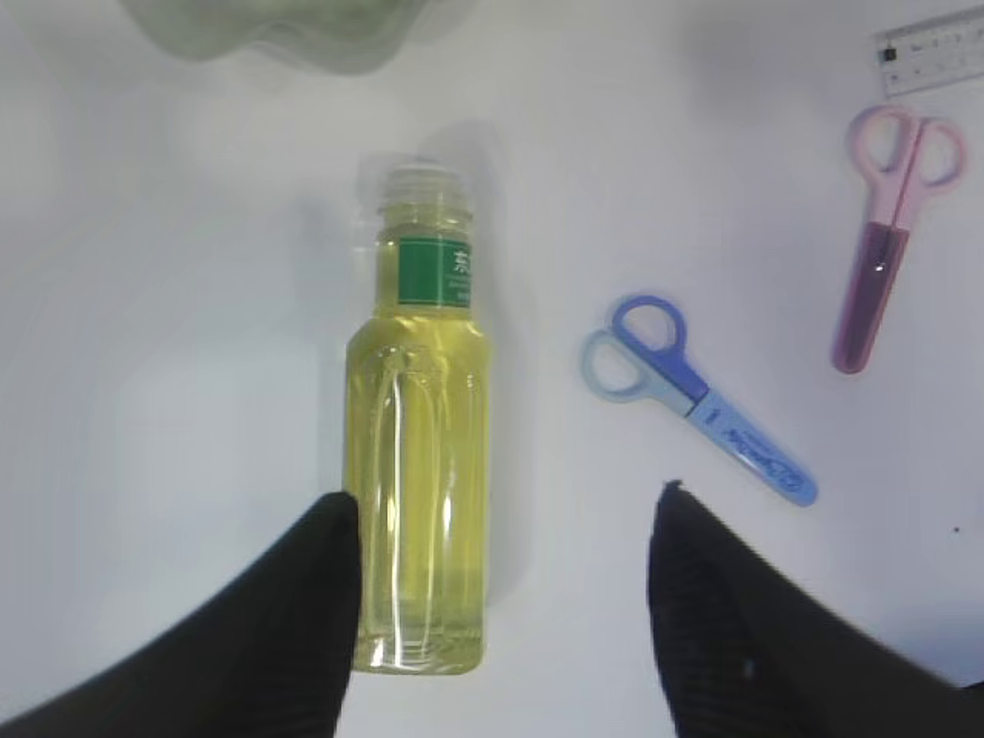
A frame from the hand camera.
distance camera to the bottle (m):
0.295
the bottle grasp width (m):
0.057
longest extent of the bottle (m):
0.219
